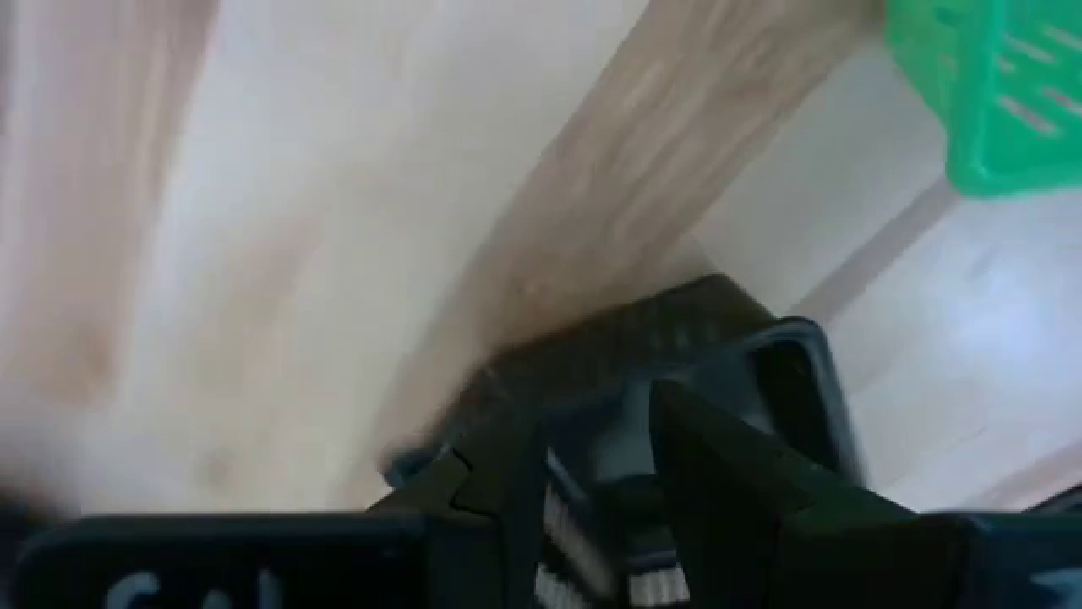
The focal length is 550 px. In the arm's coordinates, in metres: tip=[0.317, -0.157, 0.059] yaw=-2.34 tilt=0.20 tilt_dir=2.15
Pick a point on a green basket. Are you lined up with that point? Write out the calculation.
Green basket: pixel (986, 51)
Going straight down, the gripper lands at: (590, 259)
Error right in the image ≈ 0.055 m
Error up in the image ≈ 0.064 m
Image right, in the arm's axes = (cos(yaw), sin(yaw)) = (cos(-2.34), sin(-2.34)) = (-0.696, -0.718)
Image up, in the arm's axes = (-sin(yaw), cos(yaw)) = (0.718, -0.696)
Move = error right · image right + error up · image up = 0.055 · (-0.696, -0.718) + 0.064 · (0.718, -0.696) = (0.008, -0.084) m
New position = tip + move = (0.317, -0.157) + (0.008, -0.084) = (0.325, -0.241) m
Distance to move = √(0.008² + (-0.084)²) = 0.084 m
Lined up (within 0.02 m)? 0.084 ≥ 0.02, so no
